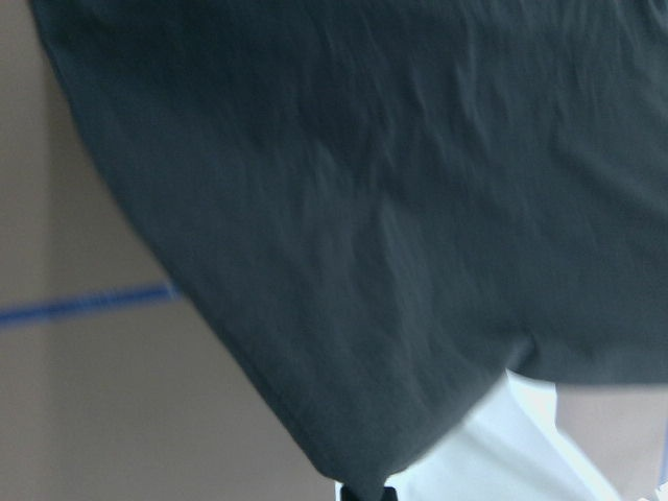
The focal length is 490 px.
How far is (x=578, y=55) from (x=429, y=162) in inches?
6.79

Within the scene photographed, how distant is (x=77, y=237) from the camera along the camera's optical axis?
275 millimetres

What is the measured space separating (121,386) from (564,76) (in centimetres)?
38.6

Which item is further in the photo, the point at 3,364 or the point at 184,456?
the point at 184,456

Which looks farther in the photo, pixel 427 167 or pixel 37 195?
pixel 427 167

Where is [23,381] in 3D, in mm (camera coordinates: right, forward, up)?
(-179, 278, -74)

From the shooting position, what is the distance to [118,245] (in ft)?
0.93

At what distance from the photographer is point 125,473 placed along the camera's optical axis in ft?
1.04

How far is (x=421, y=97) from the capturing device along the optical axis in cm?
31.6

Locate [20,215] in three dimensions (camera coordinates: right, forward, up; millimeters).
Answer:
(-170, 261, 20)

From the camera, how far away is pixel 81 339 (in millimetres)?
288

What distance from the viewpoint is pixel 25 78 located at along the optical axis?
9.83 inches

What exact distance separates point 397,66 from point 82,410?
29.0 cm

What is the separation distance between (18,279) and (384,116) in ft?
0.76

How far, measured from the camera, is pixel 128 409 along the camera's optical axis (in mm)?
310

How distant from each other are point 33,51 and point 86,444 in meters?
0.23

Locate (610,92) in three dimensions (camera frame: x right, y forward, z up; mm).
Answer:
(221, 389, 129)

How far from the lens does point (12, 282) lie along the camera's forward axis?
26.5cm

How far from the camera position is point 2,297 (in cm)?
26.4

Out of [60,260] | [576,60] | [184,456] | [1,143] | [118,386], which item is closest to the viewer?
[1,143]

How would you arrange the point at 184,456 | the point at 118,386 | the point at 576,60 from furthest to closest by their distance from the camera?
the point at 576,60
the point at 184,456
the point at 118,386

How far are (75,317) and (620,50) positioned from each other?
448 millimetres
